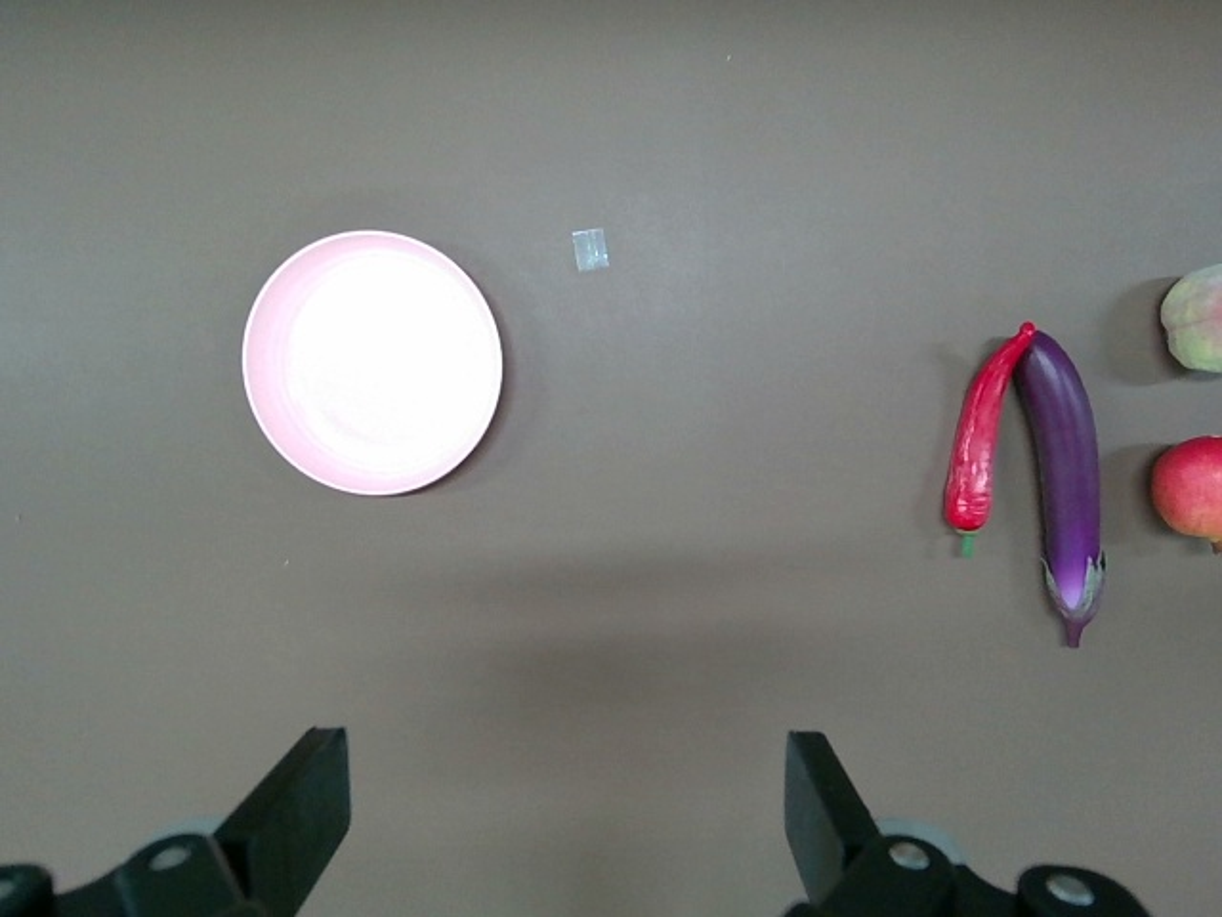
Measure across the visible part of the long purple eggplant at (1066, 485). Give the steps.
Physical span ≈ 22.4 cm
Opposite edges: (1043, 333), (1088, 621)
Apparent span = sqrt((1088 - 1043)^2 + (621 - 333)^2) = 291 px
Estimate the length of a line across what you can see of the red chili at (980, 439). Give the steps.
Physical span ≈ 14.6 cm
Opposite edges: (958, 530), (1006, 341)
Apparent span = sqrt((1006 - 958)^2 + (530 - 341)^2) = 195 px
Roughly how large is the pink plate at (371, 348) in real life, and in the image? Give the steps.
Physical span ≈ 19.7 cm
Opposite edges: (372, 232), (372, 493)
Apparent span = 493 - 232 = 261 px
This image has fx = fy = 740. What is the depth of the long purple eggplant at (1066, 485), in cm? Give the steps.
Depth = focal length * physical span / apparent span = 740 * 22.4 / 291 = 57.0 cm
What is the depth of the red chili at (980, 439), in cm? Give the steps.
Depth = focal length * physical span / apparent span = 740 * 14.6 / 195 = 55.4 cm
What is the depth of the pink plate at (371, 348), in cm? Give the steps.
Depth = focal length * physical span / apparent span = 740 * 19.7 / 261 = 55.9 cm
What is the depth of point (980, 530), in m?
0.582
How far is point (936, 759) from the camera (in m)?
0.599
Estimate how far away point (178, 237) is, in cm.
57.5
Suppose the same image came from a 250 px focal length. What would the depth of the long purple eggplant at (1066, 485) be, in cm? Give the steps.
Depth = focal length * physical span / apparent span = 250 * 22.4 / 291 = 19.2 cm
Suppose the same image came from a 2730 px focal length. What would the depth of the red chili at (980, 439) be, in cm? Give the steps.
Depth = focal length * physical span / apparent span = 2730 * 14.6 / 195 = 204.4 cm
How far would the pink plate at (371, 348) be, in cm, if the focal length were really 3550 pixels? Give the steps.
Depth = focal length * physical span / apparent span = 3550 * 19.7 / 261 = 268.0 cm
